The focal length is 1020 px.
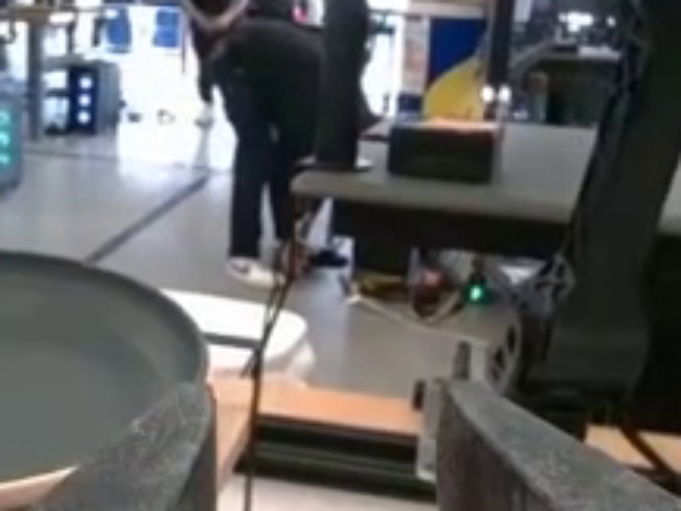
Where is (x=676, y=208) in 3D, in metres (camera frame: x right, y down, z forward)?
(0.318, -0.045, 1.007)

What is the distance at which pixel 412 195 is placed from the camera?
106.3cm

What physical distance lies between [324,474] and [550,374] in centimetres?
17.3

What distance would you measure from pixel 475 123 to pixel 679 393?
0.361m

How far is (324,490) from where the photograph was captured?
709 millimetres

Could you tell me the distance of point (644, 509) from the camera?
0.078 meters

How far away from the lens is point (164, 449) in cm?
8.7

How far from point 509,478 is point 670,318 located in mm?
973

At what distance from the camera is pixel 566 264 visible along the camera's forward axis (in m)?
0.655

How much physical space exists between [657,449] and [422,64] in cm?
61.5

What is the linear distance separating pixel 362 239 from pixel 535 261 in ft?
0.602

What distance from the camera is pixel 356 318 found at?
3.688 metres

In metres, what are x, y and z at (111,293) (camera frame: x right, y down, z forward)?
(-0.101, 0.016, 0.437)

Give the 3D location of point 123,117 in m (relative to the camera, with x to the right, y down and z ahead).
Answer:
(-1.206, -0.762, 5.545)

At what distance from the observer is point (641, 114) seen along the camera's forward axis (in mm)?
582

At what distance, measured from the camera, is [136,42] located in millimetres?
5391

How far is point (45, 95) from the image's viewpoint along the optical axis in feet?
17.616
